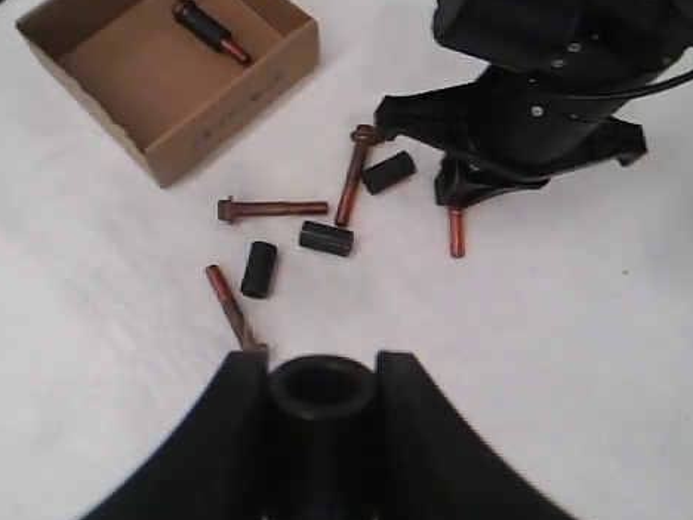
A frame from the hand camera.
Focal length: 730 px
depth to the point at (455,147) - 0.395 meters
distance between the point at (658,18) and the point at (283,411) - 0.231 meters
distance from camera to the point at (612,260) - 0.489 meters
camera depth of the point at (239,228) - 0.496 meters
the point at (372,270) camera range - 0.487 meters
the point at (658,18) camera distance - 0.266 meters
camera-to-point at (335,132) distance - 0.522 meters
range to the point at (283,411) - 0.101 meters
